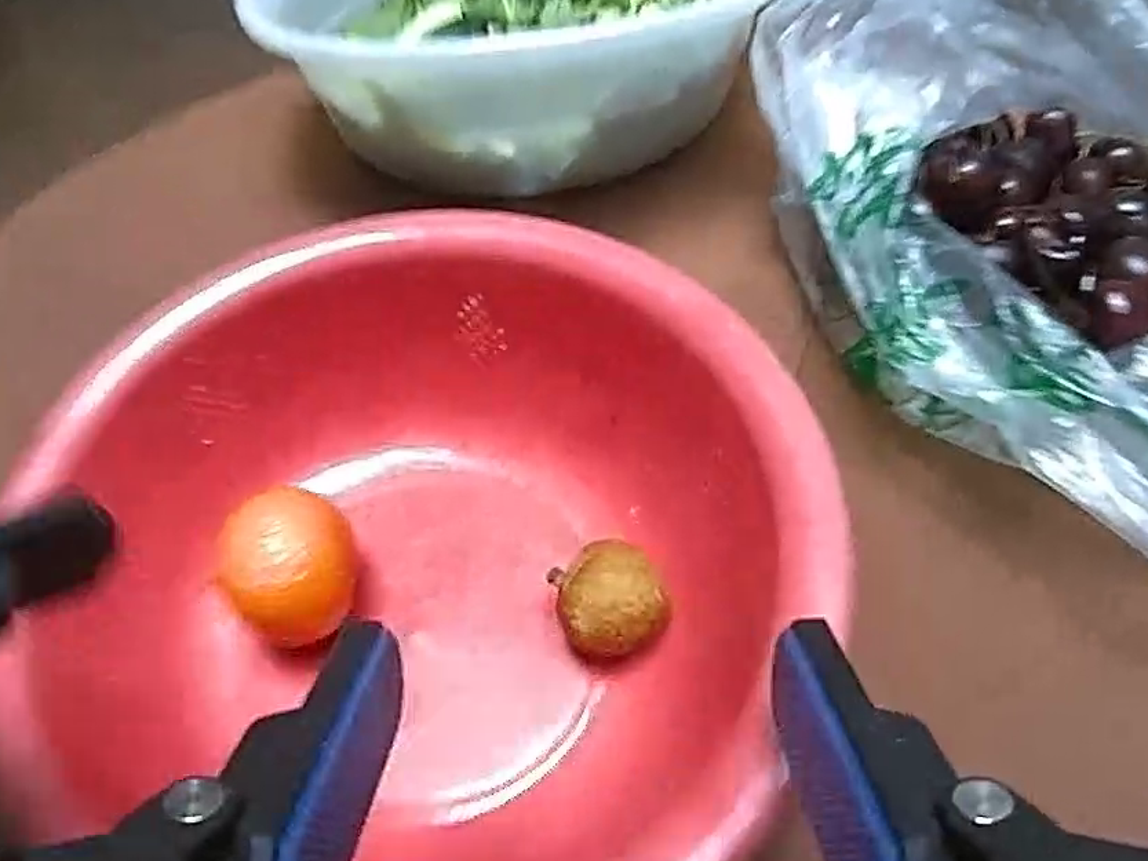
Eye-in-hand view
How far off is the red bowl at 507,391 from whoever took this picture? 24 cm
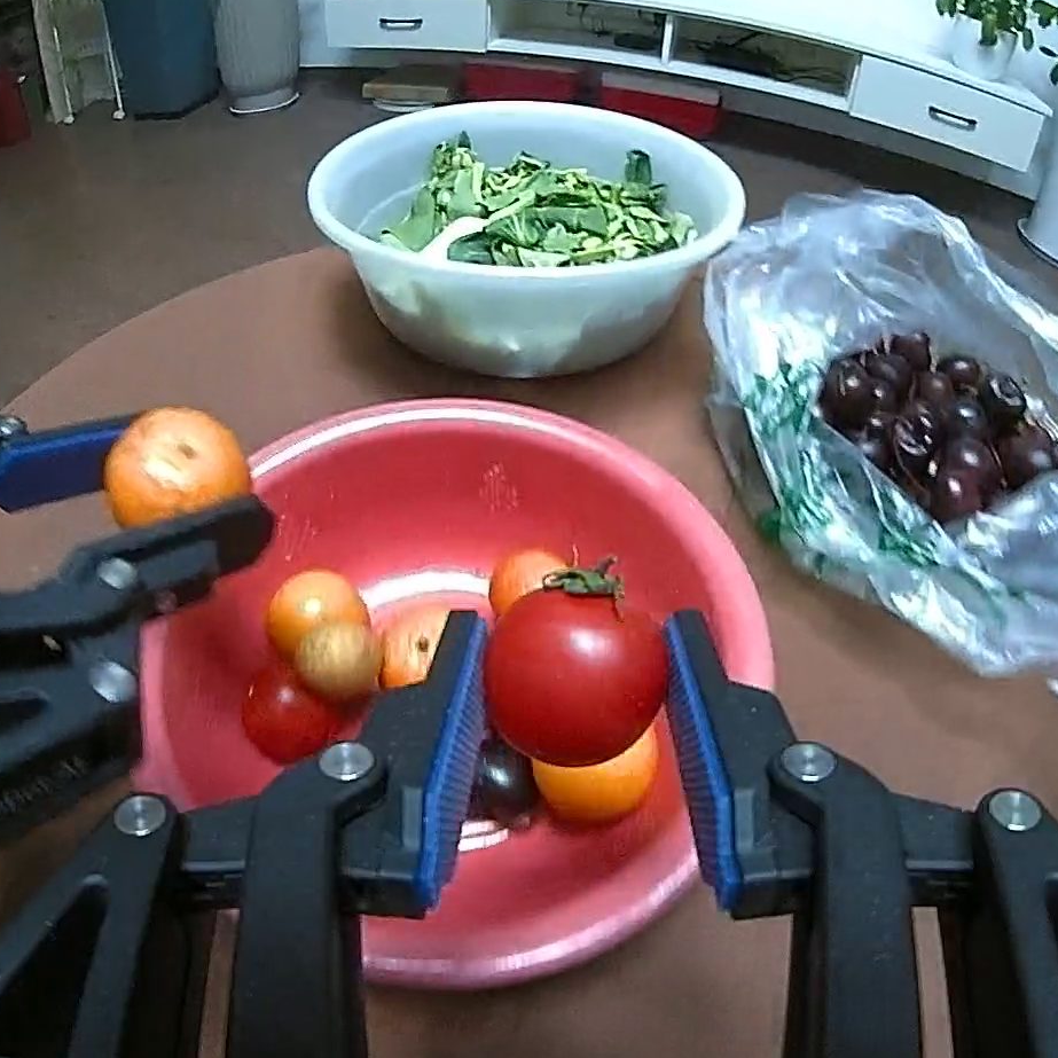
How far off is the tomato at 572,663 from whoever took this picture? 10 cm
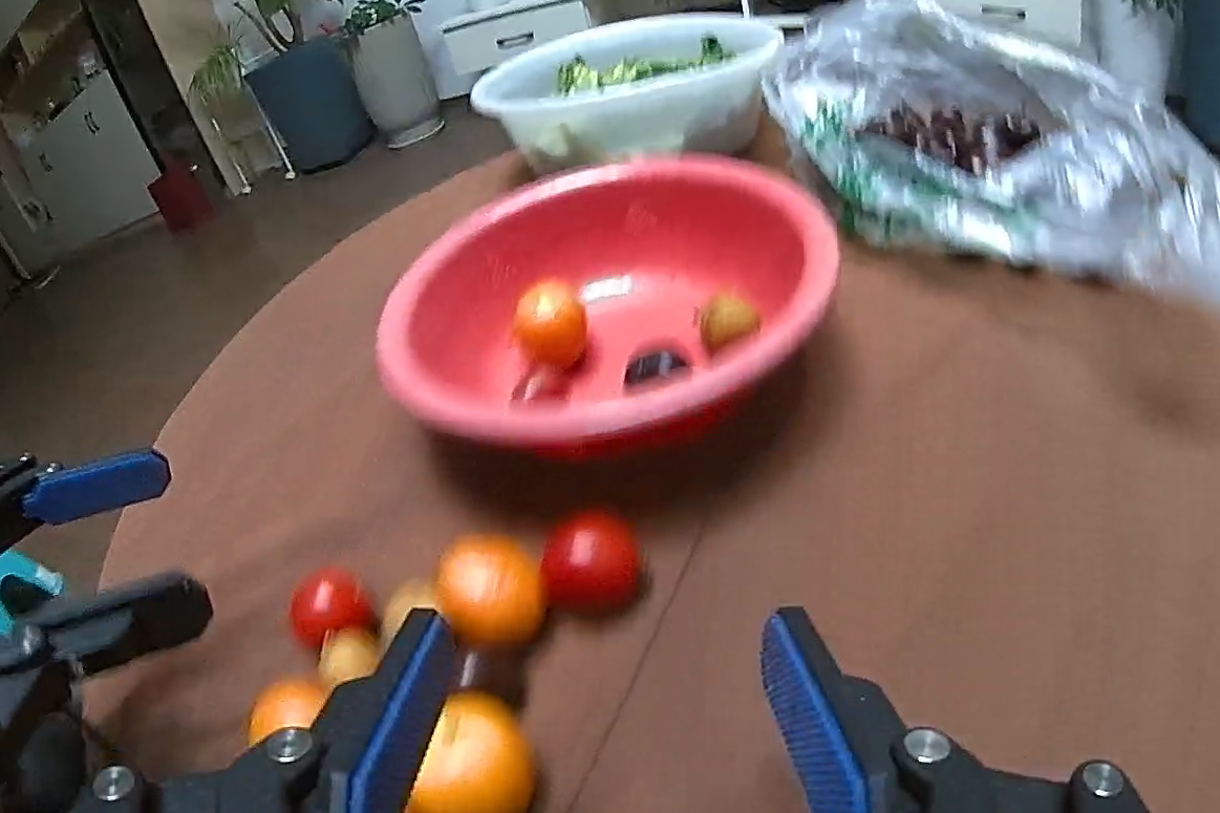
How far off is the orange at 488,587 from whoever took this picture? 19 cm
